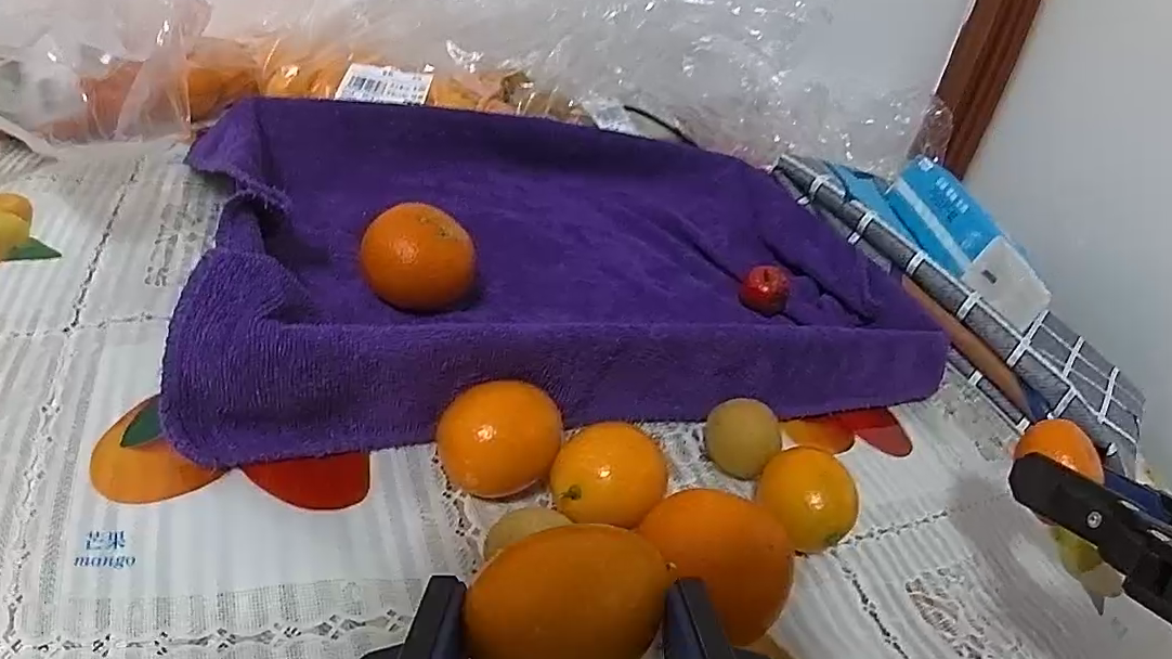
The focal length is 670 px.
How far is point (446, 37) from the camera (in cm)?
40.1
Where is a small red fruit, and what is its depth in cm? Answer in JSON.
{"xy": [766, 287], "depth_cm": 31.1}
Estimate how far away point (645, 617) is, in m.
0.11
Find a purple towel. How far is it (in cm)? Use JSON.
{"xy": [615, 248], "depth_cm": 31.9}
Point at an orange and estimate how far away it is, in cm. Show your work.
Pixel: (561, 615)
Edge pixels: (468, 644), (669, 583)
Size in pixels = sqrt((669 - 468)**2 + (644 - 583)**2) = 210 px
Physical size ~ 3.6 cm
Distance from the camera = focal length * physical size / size in pixels = 670 * 3.6 / 210 = 11.5 cm
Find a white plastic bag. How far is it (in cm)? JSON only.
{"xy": [79, 62], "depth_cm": 19.8}
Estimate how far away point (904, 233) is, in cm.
47.3
